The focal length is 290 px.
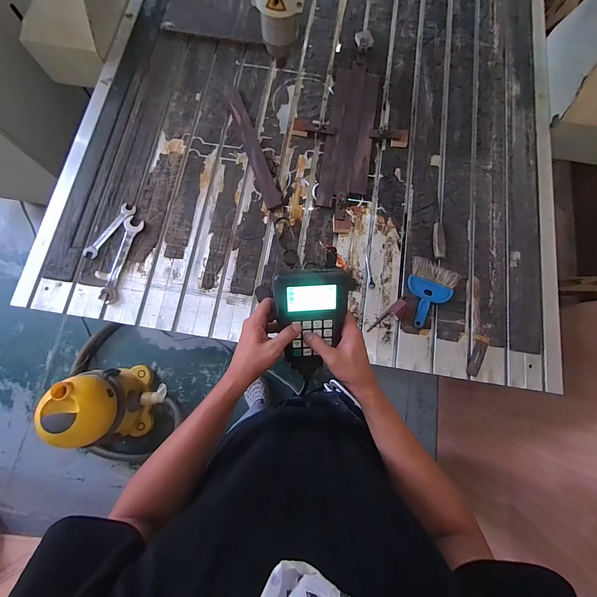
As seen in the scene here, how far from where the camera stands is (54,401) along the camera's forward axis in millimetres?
1057

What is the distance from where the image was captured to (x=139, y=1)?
3.415 ft

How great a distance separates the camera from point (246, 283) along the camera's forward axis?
2.635 ft

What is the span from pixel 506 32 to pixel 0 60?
1.814m

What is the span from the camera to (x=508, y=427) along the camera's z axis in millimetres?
1105

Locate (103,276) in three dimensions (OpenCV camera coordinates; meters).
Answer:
(-0.547, -0.062, 0.804)

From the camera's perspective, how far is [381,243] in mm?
843

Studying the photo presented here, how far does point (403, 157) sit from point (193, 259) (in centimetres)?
72.7

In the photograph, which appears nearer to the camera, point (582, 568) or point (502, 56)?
point (582, 568)

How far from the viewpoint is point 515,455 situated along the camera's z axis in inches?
42.16

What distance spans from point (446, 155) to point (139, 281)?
1.008 meters

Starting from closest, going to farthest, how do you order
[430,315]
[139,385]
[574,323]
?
[430,315]
[574,323]
[139,385]

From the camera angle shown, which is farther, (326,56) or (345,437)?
(326,56)

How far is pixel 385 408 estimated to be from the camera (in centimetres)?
41.3

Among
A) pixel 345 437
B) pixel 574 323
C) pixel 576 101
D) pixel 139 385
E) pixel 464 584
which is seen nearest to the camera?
pixel 464 584

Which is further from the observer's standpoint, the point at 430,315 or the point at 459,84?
the point at 459,84

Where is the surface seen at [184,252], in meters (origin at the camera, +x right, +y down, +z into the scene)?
(-0.329, -0.131, 0.826)

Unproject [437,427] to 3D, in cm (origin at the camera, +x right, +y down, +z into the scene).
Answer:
(68.9, 64.0, 142.4)

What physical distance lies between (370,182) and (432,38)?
630 mm

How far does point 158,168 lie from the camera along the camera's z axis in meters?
0.885

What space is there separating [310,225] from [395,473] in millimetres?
657

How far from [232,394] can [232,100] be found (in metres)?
0.960

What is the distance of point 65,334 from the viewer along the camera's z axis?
1.497 meters
